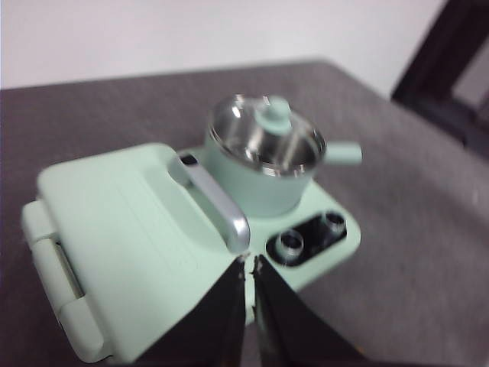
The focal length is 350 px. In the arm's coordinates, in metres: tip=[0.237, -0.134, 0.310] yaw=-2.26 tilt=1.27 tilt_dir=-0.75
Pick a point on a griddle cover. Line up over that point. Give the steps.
Griddle cover: at (126, 228)
Where the gripper would land: below the image
Gap right in the image ≈ -0.098 m
Gap up in the image ≈ 0.179 m
Image right, in the arm's axes = (cos(yaw), sin(yaw)) = (cos(-2.26), sin(-2.26)) = (-0.636, -0.772)
Image up, in the arm's axes = (-sin(yaw), cos(yaw)) = (0.772, -0.636)
Move = gap right · image right + gap up · image up = -0.098 · (-0.636, -0.772) + 0.179 · (0.772, -0.636) = (0.201, -0.038) m
Target = tip + move = (0.237, -0.134) + (0.201, -0.038) = (0.438, -0.172) m
Distance to move = √(0.201² + (-0.038)²) = 0.205 m
Lined up already (within 0.02 m)? 0.205 ≥ 0.02, so no
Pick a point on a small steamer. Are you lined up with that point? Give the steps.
Small steamer: at (263, 180)
Where the gripper would land: below the image
Gap right in the image ≈ 0.041 m
Gap up in the image ≈ 0.240 m
Image right, in the arm's axes = (cos(yaw), sin(yaw)) = (cos(-2.26), sin(-2.26)) = (-0.636, -0.772)
Image up, in the arm's axes = (-sin(yaw), cos(yaw)) = (0.772, -0.636)
Move = gap right · image right + gap up · image up = 0.041 · (-0.636, -0.772) + 0.240 · (0.772, -0.636) = (0.159, -0.184) m
Target = tip + move = (0.237, -0.134) + (0.159, -0.184) = (0.396, -0.318) m
Distance to move = √(0.159² + (-0.184)²) = 0.243 m
Lined up (within 0.02 m)? 0.243 ≥ 0.02, so no
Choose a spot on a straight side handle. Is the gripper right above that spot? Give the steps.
Straight side handle: at (339, 152)
Where the gripper would land: below the image
Gap right in the image ≈ 0.164 m
Gap up in the image ≈ 0.356 m
Image right, in the arm's axes = (cos(yaw), sin(yaw)) = (cos(-2.26), sin(-2.26)) = (-0.636, -0.772)
Image up, in the arm's axes = (-sin(yaw), cos(yaw)) = (0.772, -0.636)
Move = gap right · image right + gap up · image up = 0.164 · (-0.636, -0.772) + 0.356 · (0.772, -0.636) = (0.171, -0.353) m
Target = tip + move = (0.237, -0.134) + (0.171, -0.353) = (0.408, -0.487) m
Distance to move = √(0.171² + (-0.353)²) = 0.392 m
Lined up (within 0.02 m)? 0.392 ≥ 0.02, so no
